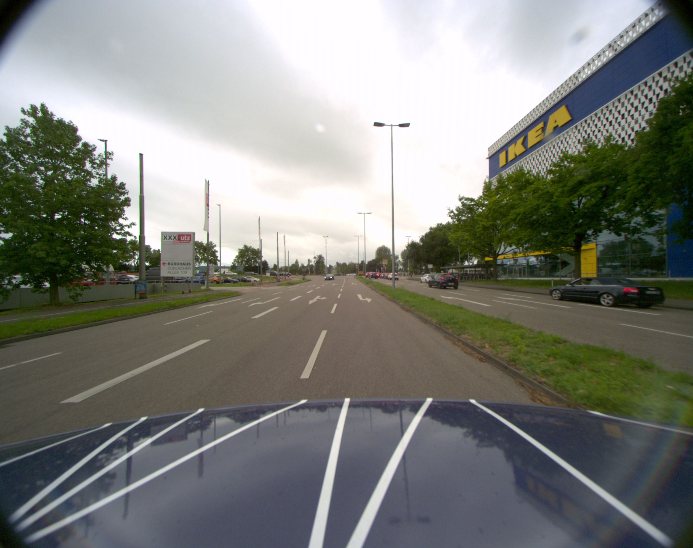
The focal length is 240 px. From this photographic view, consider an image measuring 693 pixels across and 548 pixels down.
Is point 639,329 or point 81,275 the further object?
point 81,275

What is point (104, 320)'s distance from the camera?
9480 millimetres

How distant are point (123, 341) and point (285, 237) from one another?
2007 inches

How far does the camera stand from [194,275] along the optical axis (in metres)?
23.0

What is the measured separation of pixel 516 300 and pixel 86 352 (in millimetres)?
18581

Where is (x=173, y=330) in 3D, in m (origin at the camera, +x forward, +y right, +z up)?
(8.15, -5.84, -1.81)

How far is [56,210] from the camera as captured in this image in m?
11.7

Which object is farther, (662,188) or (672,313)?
(662,188)

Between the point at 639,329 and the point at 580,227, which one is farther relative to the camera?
the point at 580,227

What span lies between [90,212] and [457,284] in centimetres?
2441

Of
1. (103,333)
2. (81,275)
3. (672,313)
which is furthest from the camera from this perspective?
(81,275)

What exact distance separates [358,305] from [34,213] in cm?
1582

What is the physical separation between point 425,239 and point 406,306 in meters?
49.6

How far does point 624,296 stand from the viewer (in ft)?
34.1

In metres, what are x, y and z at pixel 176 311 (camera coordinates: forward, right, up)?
(12.98, -9.12, -1.83)

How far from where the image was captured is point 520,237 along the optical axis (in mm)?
24477

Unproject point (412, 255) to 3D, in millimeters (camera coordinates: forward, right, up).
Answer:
(57692, 15421, 5026)

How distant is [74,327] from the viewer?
8.40 metres

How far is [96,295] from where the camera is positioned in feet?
66.2

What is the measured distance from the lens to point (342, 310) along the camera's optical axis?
440 inches

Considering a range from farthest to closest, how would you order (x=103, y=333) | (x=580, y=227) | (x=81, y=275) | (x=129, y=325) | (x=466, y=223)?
(x=466, y=223), (x=580, y=227), (x=81, y=275), (x=129, y=325), (x=103, y=333)

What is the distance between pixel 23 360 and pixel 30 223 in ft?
31.6

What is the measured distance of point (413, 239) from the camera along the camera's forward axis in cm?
5520
